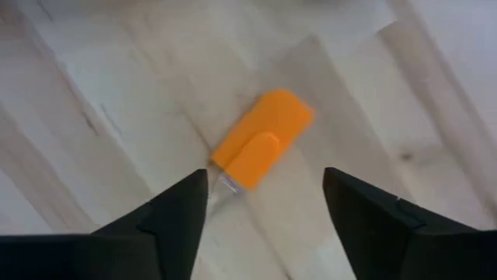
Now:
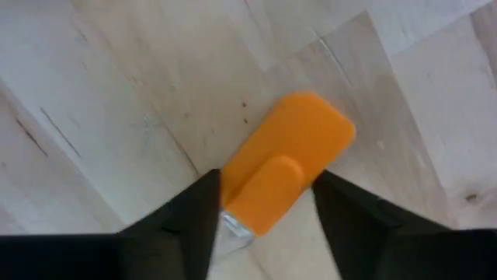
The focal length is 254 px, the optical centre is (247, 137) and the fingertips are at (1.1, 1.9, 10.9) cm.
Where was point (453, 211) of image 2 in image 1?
[395, 167]
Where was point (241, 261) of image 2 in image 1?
[238, 208]
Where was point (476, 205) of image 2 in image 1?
[411, 163]
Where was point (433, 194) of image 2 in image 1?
[377, 154]
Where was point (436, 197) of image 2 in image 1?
[380, 157]
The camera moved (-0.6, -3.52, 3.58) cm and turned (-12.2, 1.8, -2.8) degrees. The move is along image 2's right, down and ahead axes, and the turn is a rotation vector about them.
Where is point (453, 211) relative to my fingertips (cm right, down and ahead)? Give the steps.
Same point in image 1: (395, 167)
Lens distortion: small
Corrected for the turn = (395, 167) rotated by (12.2, -1.8, 2.8) degrees = (383, 120)
Shift in y = 120 - 211 = -91 px
Pixels from centre = 120 - 137 = -17 px
Depth = (focal length * move down - pixels from centre * move ahead) / shift = (254 * (-3.52) - (-17) * 3.58) / (-91) = (-894.08 - (-60.86)) / (-91) = -833.22 / (-91) = 9.2 cm
Right of the camera = (x - centre x) * depth / focal length = (453 - 247) * 9.2 / 254 = 7.5 cm
Down from the camera = (y - centre y) * depth / focal length = (211 - 137) * 9.2 / 254 = 2.7 cm
From the fingertips = (right, down, depth) - fingertips = (7.5, 2.7, 9.2) - (1.1, 1.9, 10.9) = (6.4, 0.8, -1.7) cm
Would the fingertips close on that exact spot? no
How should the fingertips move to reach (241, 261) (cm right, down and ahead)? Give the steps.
Same point in image 1: (238, 208)
Lens distortion: small
Corrected for the turn = (238, 208) rotated by (12.2, -1.8, 2.8) degrees = (228, 152)
Shift in y = 152 - 261 = -109 px
Pixels from centre = 152 - 137 = 15 px
Depth = (focal length * move down - pixels from centre * move ahead) / shift = (254 * (-3.52) - 15 * 3.58) / (-109) = (-894.08 - 53.7) / (-109) = -947.78 / (-109) = 8.7 cm
Right of the camera = (x - centre x) * depth / focal length = (241 - 247) * 8.7 / 254 = -0.2 cm
Down from the camera = (y - centre y) * depth / focal length = (261 - 137) * 8.7 / 254 = 4.2 cm
From the fingertips = (right, down, depth) - fingertips = (-0.2, 4.2, 8.7) - (1.1, 1.9, 10.9) = (-1.3, 2.3, -2.2) cm
Would the fingertips close on that exact spot? maybe
